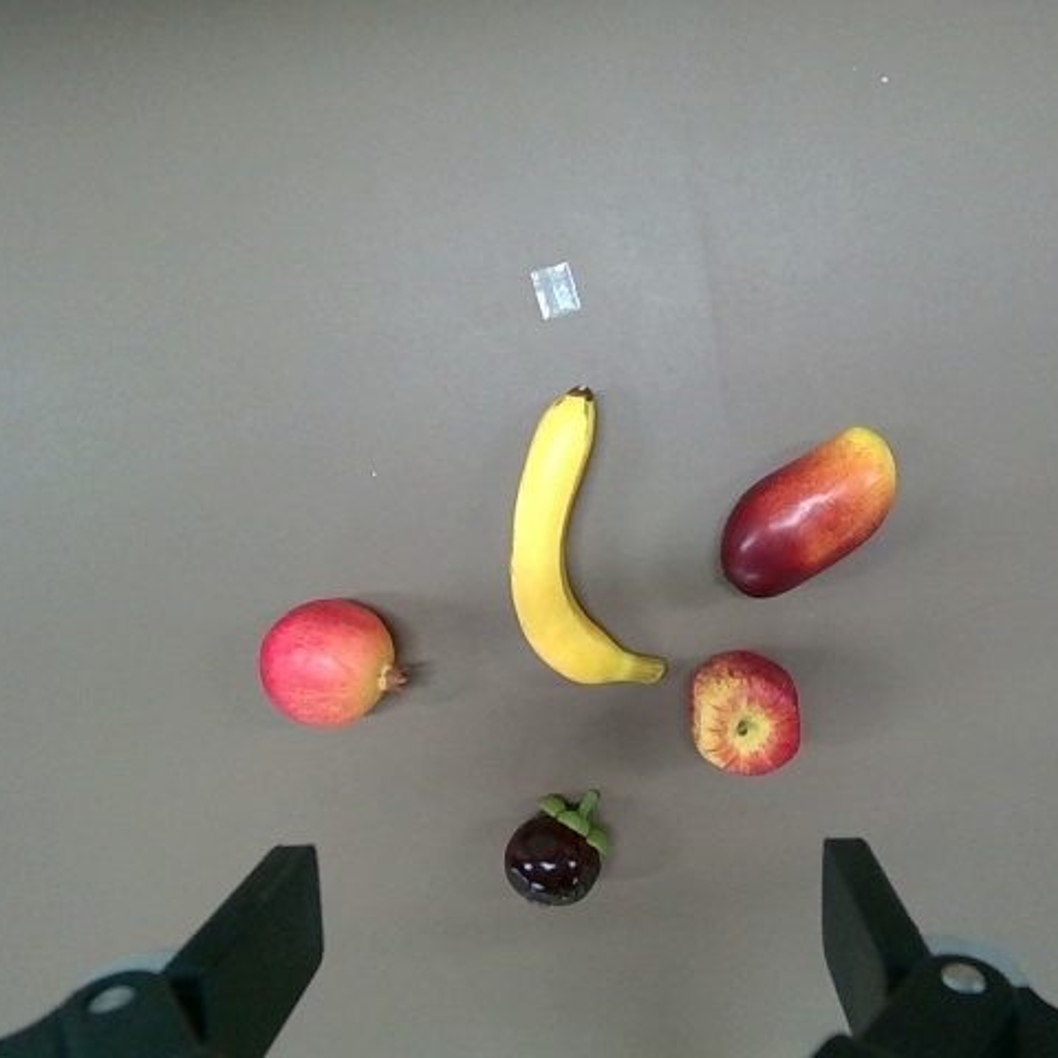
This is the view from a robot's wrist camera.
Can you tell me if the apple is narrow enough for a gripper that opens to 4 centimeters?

no

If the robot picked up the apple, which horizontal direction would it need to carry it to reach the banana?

left

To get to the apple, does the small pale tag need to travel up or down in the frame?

down

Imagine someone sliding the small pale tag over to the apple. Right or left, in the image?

right

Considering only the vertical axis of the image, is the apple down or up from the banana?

down

